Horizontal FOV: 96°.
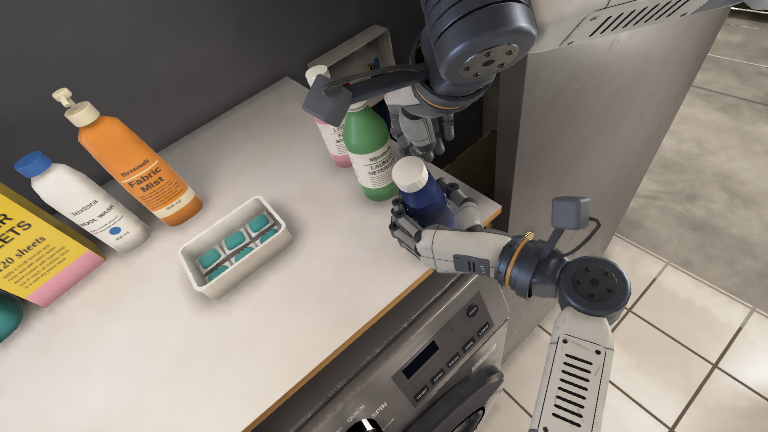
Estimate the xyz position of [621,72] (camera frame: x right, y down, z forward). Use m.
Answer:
(0.401, -0.242, 0.588)

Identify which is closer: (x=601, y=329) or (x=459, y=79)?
(x=459, y=79)

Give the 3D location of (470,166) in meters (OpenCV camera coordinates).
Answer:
(0.419, -0.240, 1.689)

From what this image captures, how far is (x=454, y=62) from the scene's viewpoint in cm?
19.8

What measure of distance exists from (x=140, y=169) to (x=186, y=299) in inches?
9.30

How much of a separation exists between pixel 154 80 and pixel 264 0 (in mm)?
325

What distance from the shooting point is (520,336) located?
1353 millimetres

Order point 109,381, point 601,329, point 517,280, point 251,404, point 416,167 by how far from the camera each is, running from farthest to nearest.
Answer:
1. point 109,381
2. point 251,404
3. point 416,167
4. point 517,280
5. point 601,329

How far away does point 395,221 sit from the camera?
0.44 metres

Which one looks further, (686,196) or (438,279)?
(686,196)

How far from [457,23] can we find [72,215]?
2.283 ft

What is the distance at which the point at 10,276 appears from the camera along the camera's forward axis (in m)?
0.58

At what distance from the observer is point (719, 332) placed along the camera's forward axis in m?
1.35

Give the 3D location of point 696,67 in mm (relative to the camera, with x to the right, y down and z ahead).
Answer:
(814, -387, 908)

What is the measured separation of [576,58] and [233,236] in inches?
23.40

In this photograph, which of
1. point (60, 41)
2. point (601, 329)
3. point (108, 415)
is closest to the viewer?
point (601, 329)

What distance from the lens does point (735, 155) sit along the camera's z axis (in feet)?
5.96

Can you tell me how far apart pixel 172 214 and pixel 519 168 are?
2.079ft

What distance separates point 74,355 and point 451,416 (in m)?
0.64

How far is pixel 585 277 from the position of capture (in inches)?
12.68

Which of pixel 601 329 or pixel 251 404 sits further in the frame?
pixel 251 404

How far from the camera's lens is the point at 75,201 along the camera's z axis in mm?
574

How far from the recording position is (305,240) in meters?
0.60
